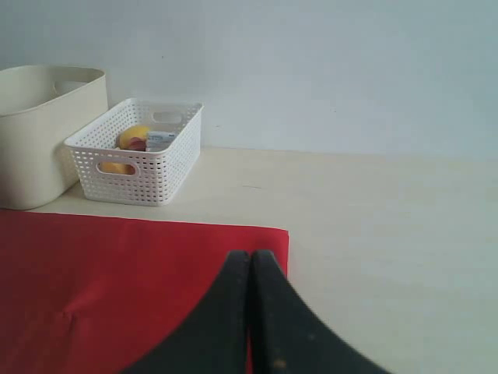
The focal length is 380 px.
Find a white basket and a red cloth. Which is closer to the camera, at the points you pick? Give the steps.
White basket: pixel (161, 171), depth ~ 51.7 cm
Red cloth: pixel (96, 288), depth ~ 39.8 cm
Depths: 39.8 < 51.7
Answer: red cloth
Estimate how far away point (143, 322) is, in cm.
36.5
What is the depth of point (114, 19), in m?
0.631
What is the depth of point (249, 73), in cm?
64.7
